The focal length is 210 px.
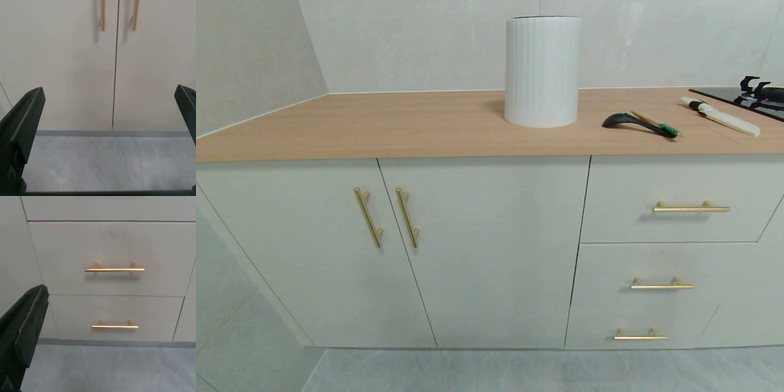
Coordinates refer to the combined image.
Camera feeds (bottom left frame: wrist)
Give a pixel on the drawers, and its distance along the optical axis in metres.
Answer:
(114,255), 0.571 metres

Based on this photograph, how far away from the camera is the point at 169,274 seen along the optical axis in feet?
1.961

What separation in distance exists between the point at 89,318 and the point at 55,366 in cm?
23.4

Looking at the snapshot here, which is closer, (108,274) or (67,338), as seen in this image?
(108,274)

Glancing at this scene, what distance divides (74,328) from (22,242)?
38.3 centimetres

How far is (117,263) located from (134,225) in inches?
4.62

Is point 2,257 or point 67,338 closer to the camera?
point 2,257

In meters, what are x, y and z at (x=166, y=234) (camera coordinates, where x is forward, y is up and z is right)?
(0.514, 0.147, 0.170)

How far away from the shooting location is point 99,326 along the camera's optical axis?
76.9cm

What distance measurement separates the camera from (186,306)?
69.0cm

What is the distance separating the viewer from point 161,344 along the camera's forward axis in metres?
0.829

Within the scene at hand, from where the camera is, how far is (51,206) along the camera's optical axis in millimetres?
493

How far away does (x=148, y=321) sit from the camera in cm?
75.3

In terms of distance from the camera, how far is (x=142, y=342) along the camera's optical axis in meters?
0.841

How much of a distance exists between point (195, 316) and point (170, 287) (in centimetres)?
18.0

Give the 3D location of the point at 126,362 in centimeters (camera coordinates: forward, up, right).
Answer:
(78.5, -25.5, 10.6)

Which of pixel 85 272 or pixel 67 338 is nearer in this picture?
pixel 85 272

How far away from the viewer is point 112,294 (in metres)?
0.673
